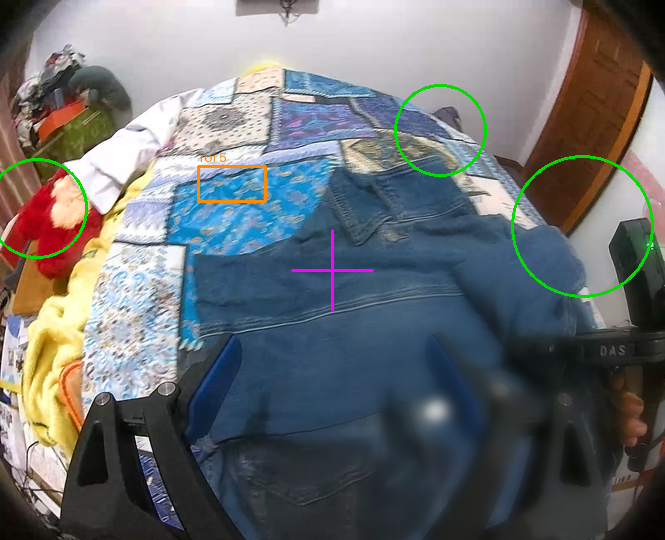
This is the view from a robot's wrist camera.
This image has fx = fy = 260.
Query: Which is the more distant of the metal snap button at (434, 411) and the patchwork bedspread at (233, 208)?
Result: patchwork bedspread
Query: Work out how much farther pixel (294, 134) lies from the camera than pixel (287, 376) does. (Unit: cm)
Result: 23.7
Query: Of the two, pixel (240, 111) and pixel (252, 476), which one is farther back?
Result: pixel (240, 111)
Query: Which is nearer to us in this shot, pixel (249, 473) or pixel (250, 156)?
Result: pixel (249, 473)
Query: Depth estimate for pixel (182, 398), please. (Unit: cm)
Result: 6.4
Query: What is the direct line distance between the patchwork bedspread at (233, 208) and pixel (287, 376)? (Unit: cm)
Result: 24.6
